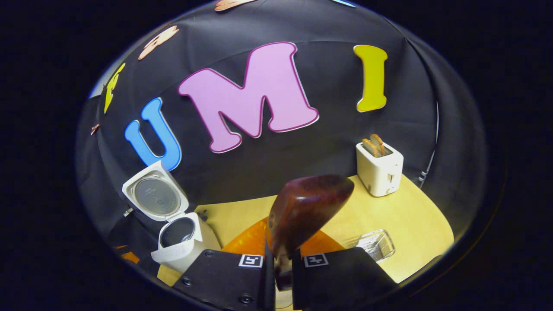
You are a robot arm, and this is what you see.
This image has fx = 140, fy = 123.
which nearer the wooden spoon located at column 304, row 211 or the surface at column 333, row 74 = The wooden spoon located at column 304, row 211
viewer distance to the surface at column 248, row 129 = 39.7 cm
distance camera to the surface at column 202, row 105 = 33.1 cm
